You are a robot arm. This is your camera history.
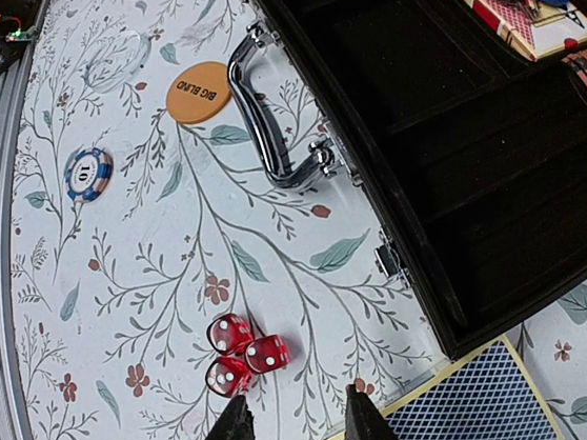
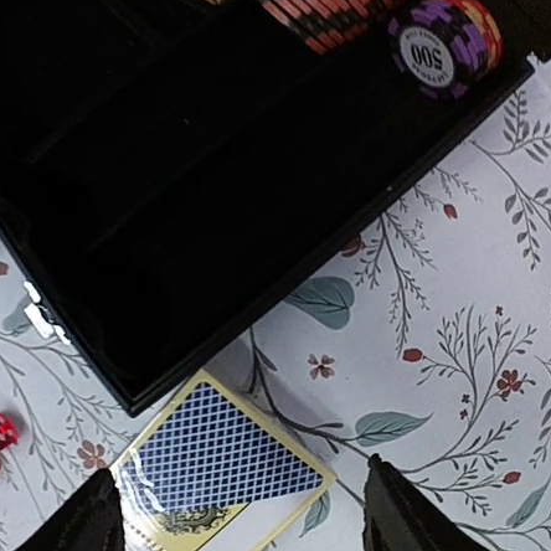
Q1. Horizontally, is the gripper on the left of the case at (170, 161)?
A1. nope

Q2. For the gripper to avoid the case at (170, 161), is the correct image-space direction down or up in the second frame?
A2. down

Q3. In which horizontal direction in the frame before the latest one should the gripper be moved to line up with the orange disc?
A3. left

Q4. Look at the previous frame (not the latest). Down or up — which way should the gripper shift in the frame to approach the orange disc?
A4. up

